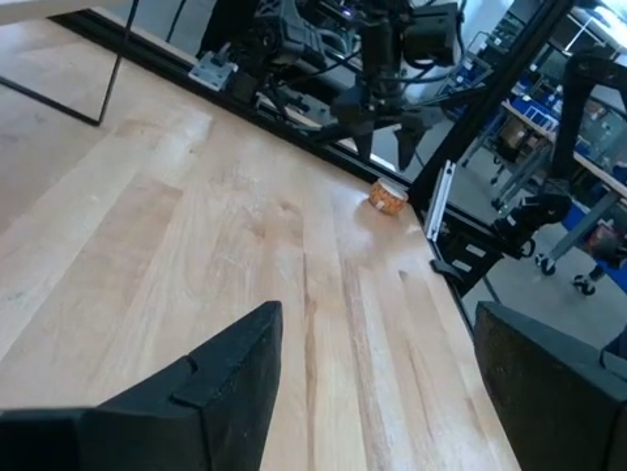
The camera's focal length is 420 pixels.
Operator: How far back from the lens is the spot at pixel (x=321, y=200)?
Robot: ~60.4 centimetres
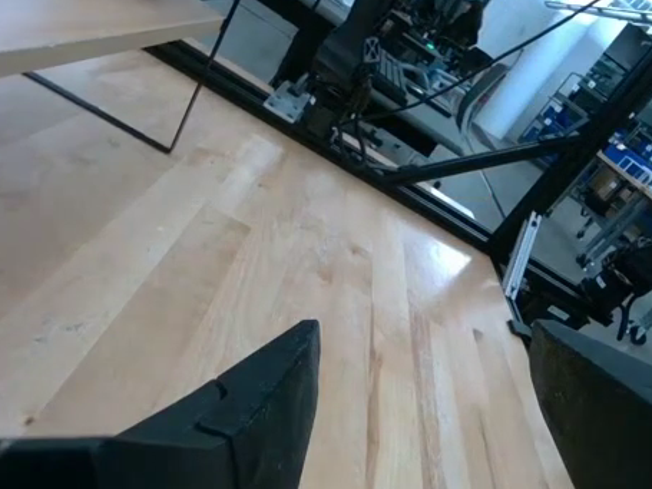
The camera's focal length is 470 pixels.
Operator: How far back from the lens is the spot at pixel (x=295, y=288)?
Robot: ~42.9 centimetres
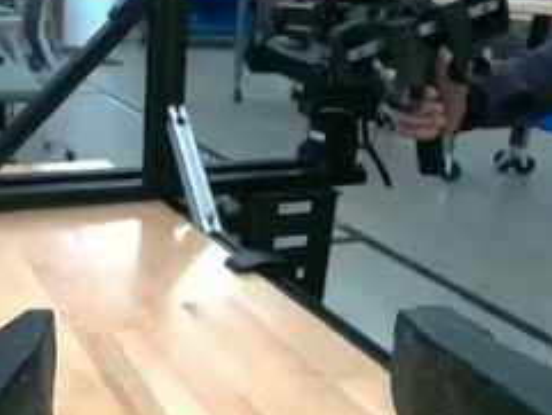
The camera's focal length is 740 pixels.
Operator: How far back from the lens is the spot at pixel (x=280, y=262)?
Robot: ~67.3 centimetres
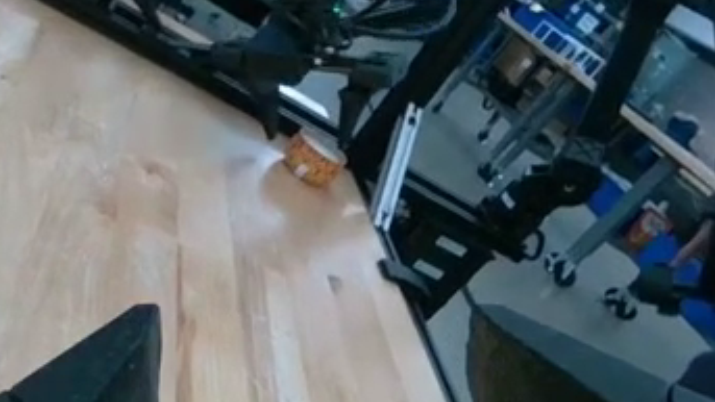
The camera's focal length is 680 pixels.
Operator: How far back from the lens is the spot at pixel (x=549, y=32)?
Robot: ~466.5 centimetres
